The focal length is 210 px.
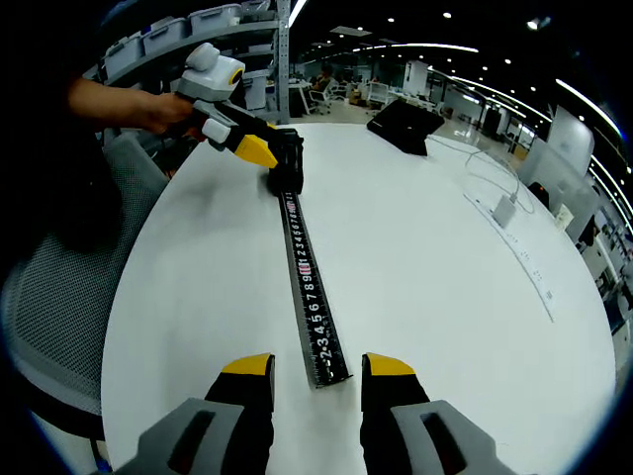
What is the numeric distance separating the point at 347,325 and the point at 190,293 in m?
0.15

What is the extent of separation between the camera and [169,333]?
146mm

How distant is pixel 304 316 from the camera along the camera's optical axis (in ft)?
0.52

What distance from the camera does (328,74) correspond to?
3394 mm

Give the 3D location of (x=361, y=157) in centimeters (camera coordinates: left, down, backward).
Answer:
(-8.8, -19.2, -39.1)

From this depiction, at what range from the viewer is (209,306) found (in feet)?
0.56

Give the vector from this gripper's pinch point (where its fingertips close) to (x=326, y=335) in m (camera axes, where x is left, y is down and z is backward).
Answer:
(-0.002, 0.001, -0.022)

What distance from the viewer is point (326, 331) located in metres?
0.15

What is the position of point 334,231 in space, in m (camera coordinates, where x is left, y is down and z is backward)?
(-0.019, -0.024, -0.240)

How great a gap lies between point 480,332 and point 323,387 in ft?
0.54

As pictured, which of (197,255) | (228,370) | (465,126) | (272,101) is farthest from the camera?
(465,126)

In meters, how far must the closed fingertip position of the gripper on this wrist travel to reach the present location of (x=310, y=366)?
0.03

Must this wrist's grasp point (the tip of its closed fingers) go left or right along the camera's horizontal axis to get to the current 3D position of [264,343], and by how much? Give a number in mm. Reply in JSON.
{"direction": "left", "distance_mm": 47}

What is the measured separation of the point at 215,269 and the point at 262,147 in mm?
136

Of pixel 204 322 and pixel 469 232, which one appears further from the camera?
pixel 469 232

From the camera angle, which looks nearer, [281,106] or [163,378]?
[163,378]

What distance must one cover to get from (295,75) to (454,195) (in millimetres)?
5110

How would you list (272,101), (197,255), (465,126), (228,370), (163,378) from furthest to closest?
(465,126) → (272,101) → (197,255) → (163,378) → (228,370)

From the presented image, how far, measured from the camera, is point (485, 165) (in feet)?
1.65

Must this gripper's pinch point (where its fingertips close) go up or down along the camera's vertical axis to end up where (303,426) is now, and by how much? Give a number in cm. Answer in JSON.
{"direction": "down", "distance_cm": 6.2}

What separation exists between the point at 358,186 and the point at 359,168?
6.9 cm

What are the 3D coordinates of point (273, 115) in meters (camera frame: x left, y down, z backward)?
(0.242, -0.734, -0.936)

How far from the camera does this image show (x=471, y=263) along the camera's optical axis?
0.709 feet

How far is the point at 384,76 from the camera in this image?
3813 mm

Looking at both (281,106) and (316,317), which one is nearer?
(316,317)

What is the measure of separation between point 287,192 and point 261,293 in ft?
0.50

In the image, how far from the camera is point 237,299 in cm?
17.7
